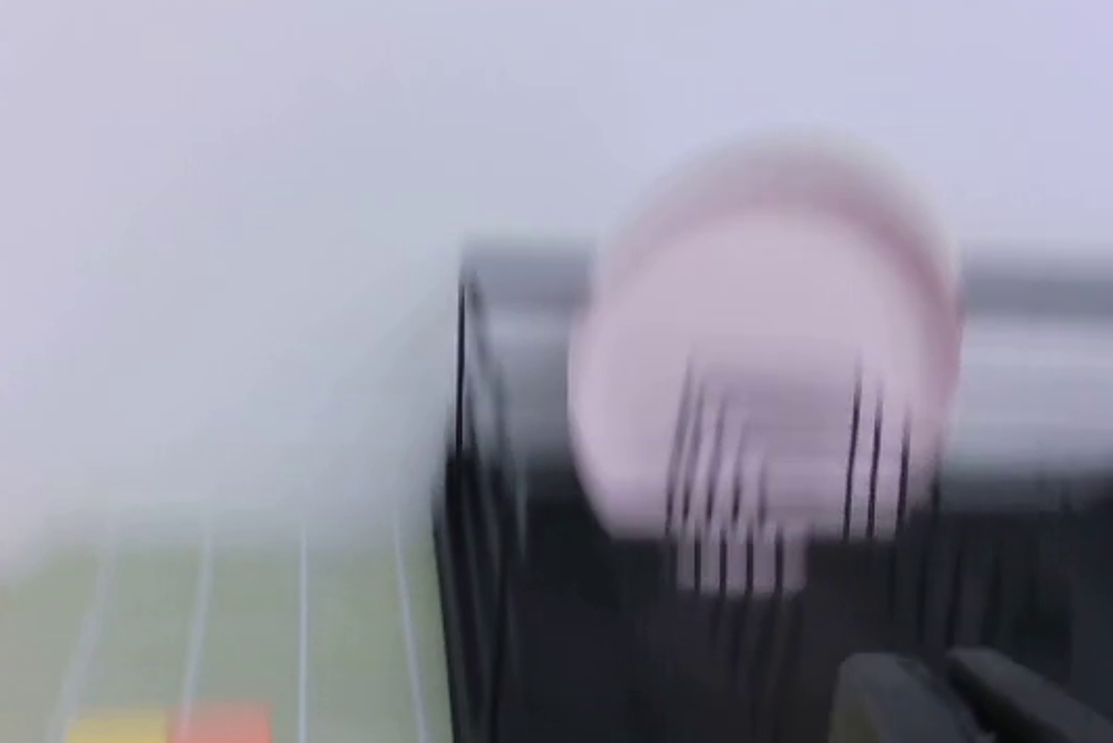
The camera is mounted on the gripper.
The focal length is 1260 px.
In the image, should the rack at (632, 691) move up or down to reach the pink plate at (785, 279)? up
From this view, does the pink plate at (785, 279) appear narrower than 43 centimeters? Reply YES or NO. YES
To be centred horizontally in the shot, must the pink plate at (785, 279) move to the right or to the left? left
